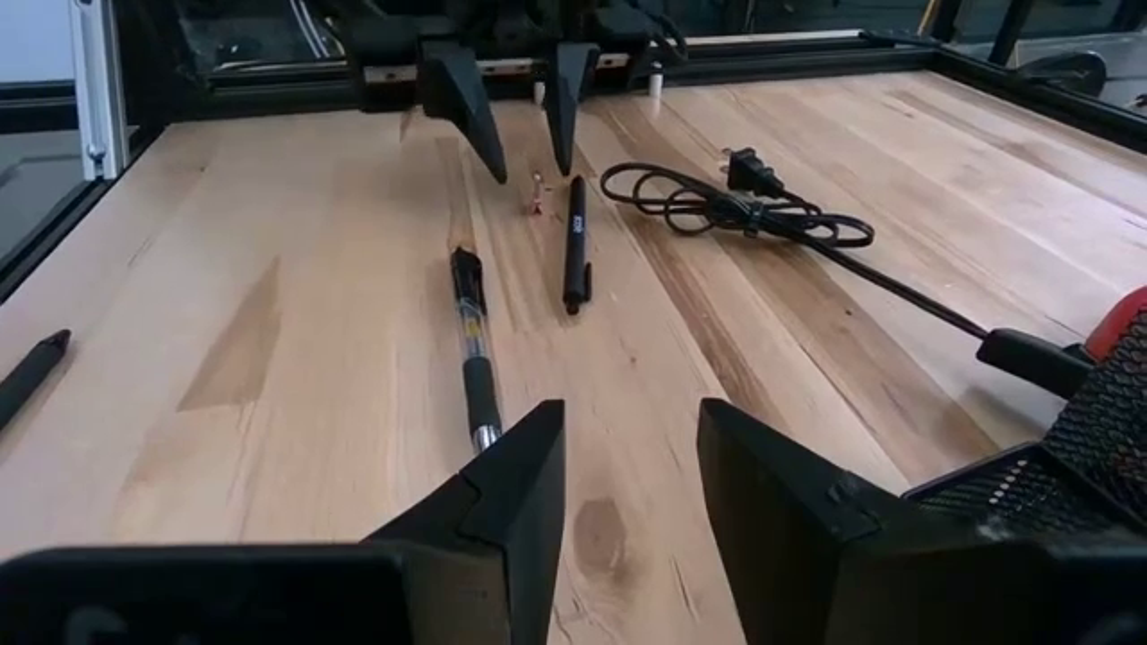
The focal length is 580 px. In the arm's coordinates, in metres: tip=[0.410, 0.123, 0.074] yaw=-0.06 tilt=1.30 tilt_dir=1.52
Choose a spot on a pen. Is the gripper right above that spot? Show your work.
Pen: pixel (484, 414)
Spot straight below the gripper: (630, 637)
Offset right in the image ≈ -0.050 m
Offset up in the image ≈ 0.076 m
Image right, in the arm's axes = (cos(yaw), sin(yaw)) = (cos(-0.06), sin(-0.06)) = (0.998, -0.060)
Image up, in the arm's axes = (-sin(yaw), cos(yaw)) = (0.060, 0.998)
Move = offset right × image right + offset up × image up = -0.050 × (0.998, -0.060) + 0.076 × (0.060, 0.998) = (-0.045, 0.079) m
Target = tip + move = (0.410, 0.123) + (-0.045, 0.079) = (0.365, 0.202) m
Distance to move = √((-0.045)² + 0.079²) = 0.091 m
Lined up (within 0.02 m)? 0.091 ≥ 0.02, so no
